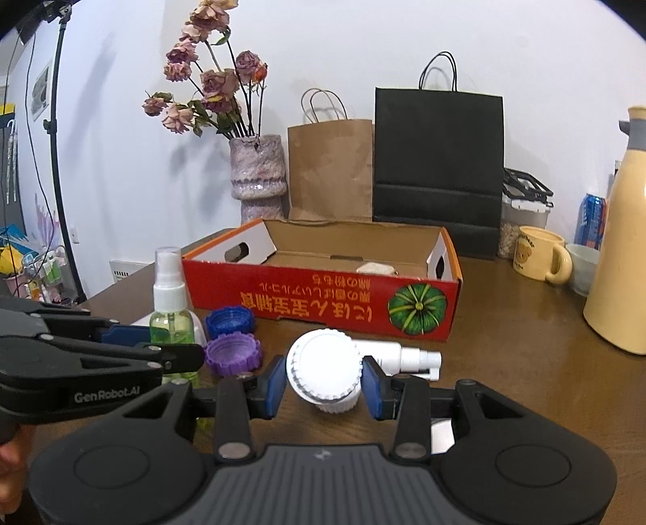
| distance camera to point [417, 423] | 6.8 cm |
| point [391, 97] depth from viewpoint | 48.2 cm |
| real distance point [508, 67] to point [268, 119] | 60.8 cm |
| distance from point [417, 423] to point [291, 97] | 77.3 cm |
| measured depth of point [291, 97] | 63.2 cm |
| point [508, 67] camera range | 43.2 cm |
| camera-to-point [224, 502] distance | 4.0 cm |
